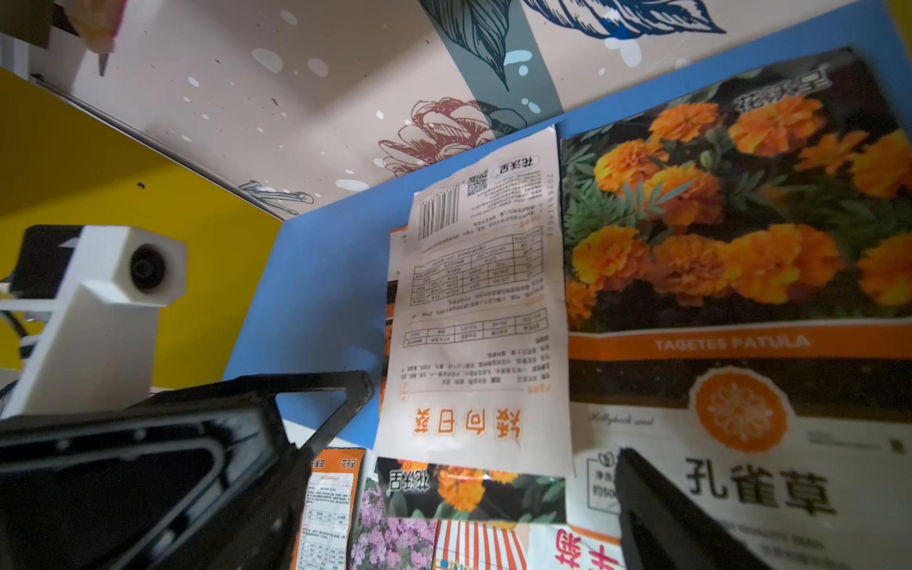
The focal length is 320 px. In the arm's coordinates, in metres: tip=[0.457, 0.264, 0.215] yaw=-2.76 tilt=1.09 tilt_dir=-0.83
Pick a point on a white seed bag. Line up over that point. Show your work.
White seed bag: pixel (479, 307)
Where the gripper would land: (525, 468)
Error right in the image ≈ -0.019 m
Error up in the image ≈ 0.072 m
Image right, in the arm's axes = (cos(yaw), sin(yaw)) = (cos(-2.76), sin(-2.76)) = (-0.928, -0.372)
Image up, in the arm's axes = (-sin(yaw), cos(yaw)) = (0.372, -0.928)
Move = error right × image right + error up × image up = -0.019 × (-0.928, -0.372) + 0.072 × (0.372, -0.928) = (0.044, -0.060) m
Goal = tip + move = (0.457, 0.264) + (0.044, -0.060) = (0.501, 0.204) m
Distance to move = √(0.044² + (-0.060)²) = 0.074 m
Lined up to begin with (within 0.02 m)? 0.074 ≥ 0.02, so no
